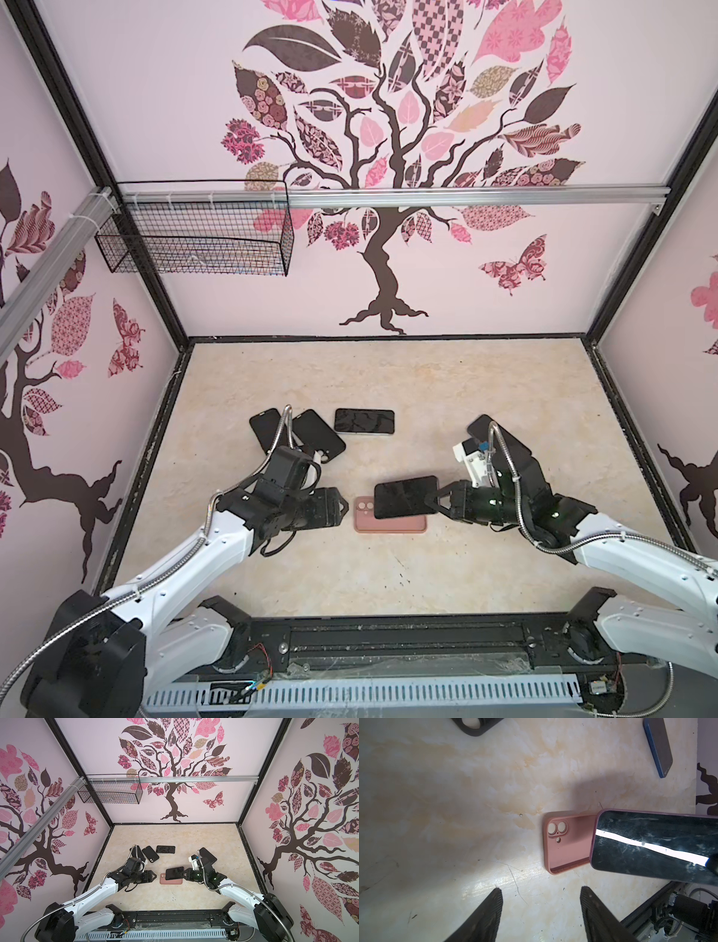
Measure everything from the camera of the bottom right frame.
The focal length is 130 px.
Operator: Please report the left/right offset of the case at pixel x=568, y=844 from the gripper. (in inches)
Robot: 1.8 in to the right
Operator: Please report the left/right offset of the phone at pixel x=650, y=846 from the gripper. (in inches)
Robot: 4.7 in to the right
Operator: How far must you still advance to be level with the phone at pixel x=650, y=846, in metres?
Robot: roughly 0.047 m
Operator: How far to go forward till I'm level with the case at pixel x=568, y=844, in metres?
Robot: roughly 0.096 m
